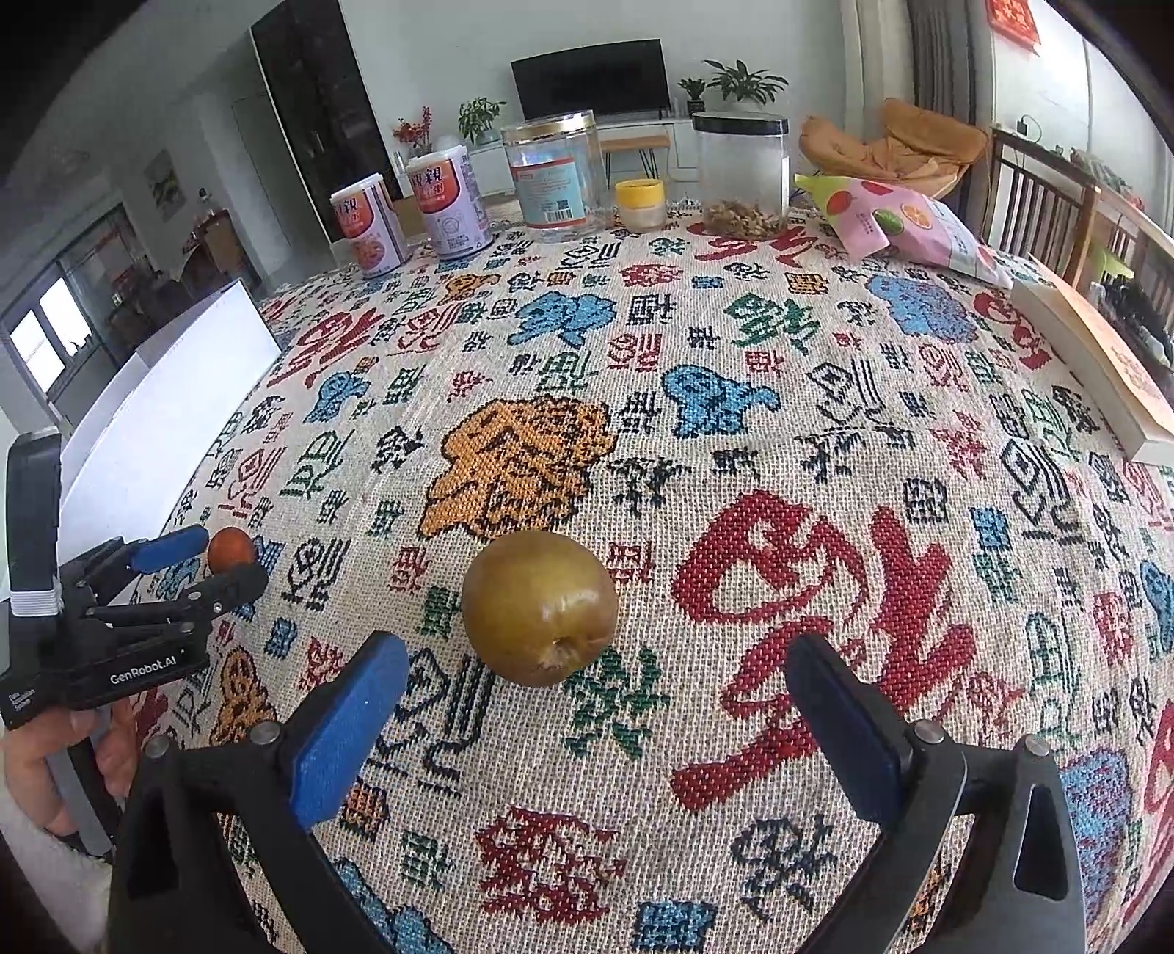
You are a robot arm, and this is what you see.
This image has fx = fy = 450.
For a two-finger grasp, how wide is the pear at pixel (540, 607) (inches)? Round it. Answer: 2 inches, roughly.
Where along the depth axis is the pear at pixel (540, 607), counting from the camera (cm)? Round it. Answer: That's 12 centimeters.
